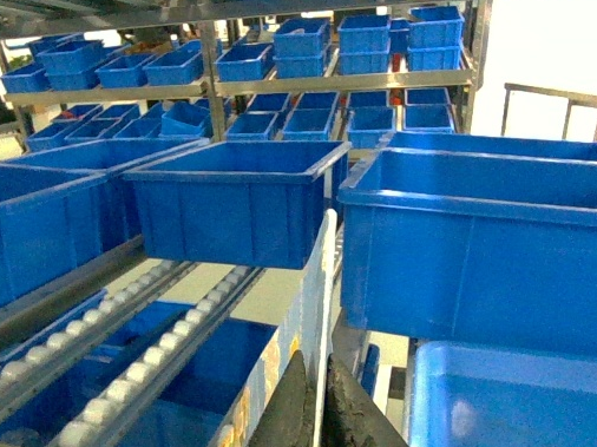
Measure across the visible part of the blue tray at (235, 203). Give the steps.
Real size ≈ 32.2 cm
Endpoints: (136, 202), (324, 205)
Apparent size = sqrt((324 - 136)^2 + (205 - 202)^2) = 188 px
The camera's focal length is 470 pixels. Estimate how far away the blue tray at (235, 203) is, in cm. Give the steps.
Distance from the camera = focal length * real size / apparent size = 470 * 32.2 / 188 = 80.5 cm
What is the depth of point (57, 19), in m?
1.164
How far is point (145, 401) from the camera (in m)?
0.519
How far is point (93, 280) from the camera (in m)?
0.796
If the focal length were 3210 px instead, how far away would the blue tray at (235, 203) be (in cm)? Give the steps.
Distance from the camera = focal length * real size / apparent size = 3210 * 32.2 / 188 = 549.8 cm
